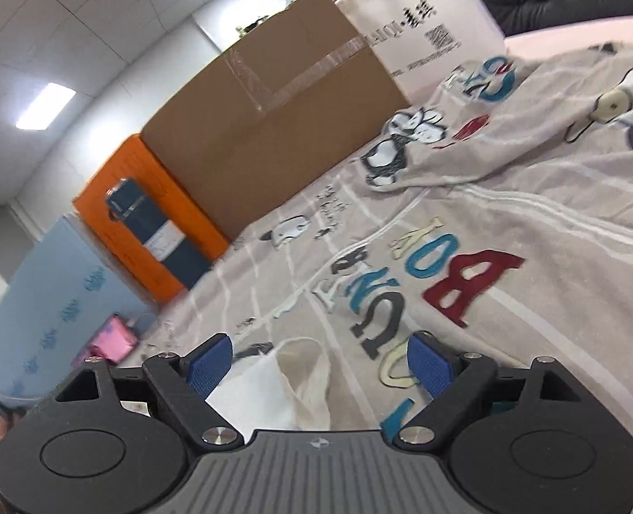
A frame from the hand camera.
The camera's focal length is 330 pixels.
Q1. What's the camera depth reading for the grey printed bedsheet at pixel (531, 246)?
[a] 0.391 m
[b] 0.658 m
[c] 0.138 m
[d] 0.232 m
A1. [c] 0.138 m

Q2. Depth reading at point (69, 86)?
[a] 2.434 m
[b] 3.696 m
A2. [a] 2.434 m

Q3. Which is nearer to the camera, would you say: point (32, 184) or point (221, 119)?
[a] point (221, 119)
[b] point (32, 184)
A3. [a] point (221, 119)

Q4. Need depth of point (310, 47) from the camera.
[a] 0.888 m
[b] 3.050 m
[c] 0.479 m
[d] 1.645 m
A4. [c] 0.479 m

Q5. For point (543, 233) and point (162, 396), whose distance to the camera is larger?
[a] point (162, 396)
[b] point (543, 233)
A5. [b] point (543, 233)

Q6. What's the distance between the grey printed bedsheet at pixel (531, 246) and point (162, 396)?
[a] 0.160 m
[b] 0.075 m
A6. [a] 0.160 m

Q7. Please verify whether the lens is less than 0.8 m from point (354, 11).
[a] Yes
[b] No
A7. [a] Yes

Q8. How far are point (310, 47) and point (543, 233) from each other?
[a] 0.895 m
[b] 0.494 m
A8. [b] 0.494 m

